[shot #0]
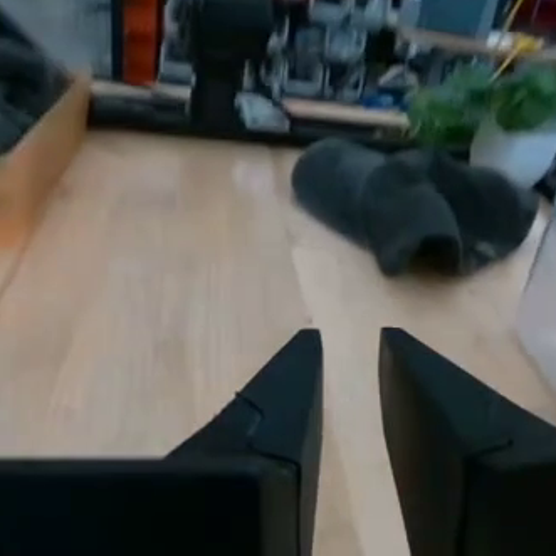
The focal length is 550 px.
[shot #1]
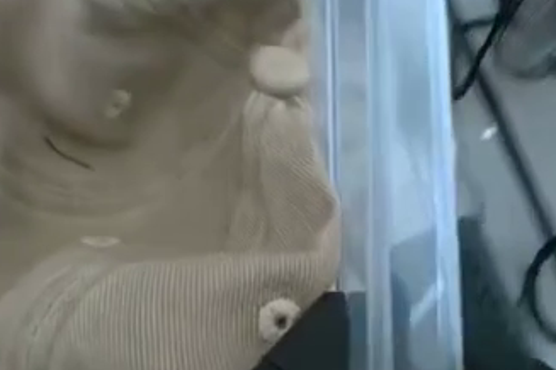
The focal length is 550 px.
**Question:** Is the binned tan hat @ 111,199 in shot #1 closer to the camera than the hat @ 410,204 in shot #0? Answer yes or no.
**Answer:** yes

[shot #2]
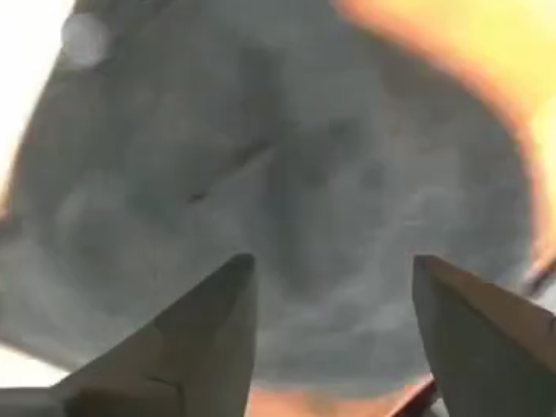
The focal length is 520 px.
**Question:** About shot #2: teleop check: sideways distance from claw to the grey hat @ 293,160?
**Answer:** 0.2 in to the left

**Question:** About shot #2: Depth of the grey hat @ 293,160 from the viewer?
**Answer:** about 9.7 in

